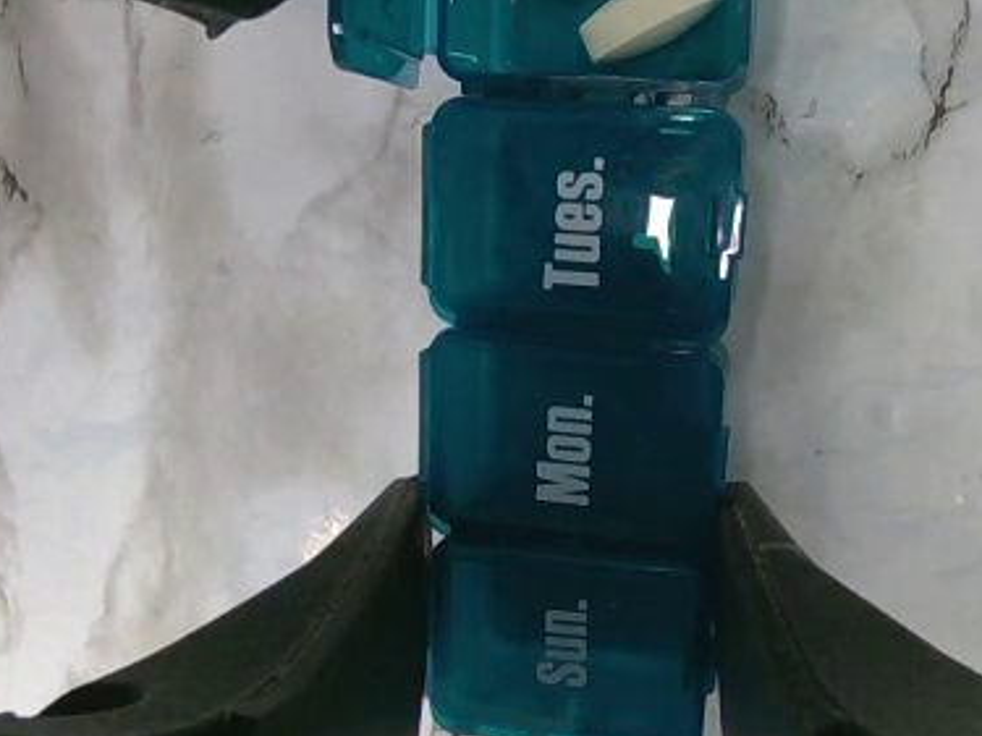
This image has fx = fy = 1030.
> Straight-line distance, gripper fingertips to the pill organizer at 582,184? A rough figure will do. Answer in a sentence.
Right now, the pill organizer at 582,184 is 2 inches from the gripper tips.
